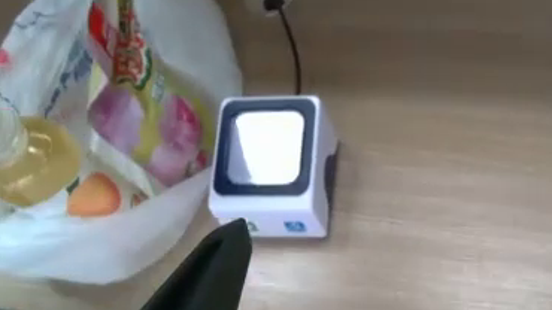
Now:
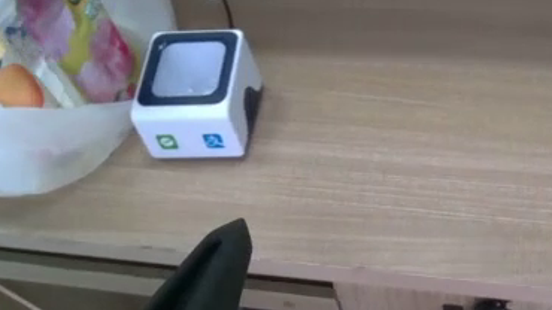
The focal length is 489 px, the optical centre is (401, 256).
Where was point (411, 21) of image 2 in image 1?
[500, 56]
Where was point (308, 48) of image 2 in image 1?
[385, 96]
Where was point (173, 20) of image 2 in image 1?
[234, 55]
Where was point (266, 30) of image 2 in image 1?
[337, 70]
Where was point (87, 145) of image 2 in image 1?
[164, 229]
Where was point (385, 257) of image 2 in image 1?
out of view
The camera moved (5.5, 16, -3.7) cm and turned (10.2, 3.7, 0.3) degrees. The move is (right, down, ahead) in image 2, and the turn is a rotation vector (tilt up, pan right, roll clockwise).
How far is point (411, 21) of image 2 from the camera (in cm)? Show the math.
In image 1: (500, 56)
Lens distortion: small
Without the rotation = (500, 56) rotated by (-10.2, -3.7, -0.3) degrees = (462, 153)
Shift in y = 153 - 21 = 132 px
Pixels from centre = 153 - 256 = -103 px
Depth = (focal length * move down - pixels from centre * move ahead) / shift = (489 * 16 - (-103) * (-3.7)) / 132 = (7824 - 381.1) / 132 = 7442.9 / 132 = 56.4 cm
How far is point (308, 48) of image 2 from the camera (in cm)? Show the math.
In image 1: (385, 96)
Lens distortion: small
Without the rotation = (385, 96) rotated by (-10.2, -3.7, -0.3) degrees = (354, 188)
Shift in y = 188 - 48 = 140 px
Pixels from centre = 188 - 256 = -68 px
Depth = (focal length * move down - pixels from centre * move ahead) / shift = (489 * 16 - (-68) * (-3.7)) / 140 = (7824 - 251.6) / 140 = 7572.4 / 140 = 54.1 cm
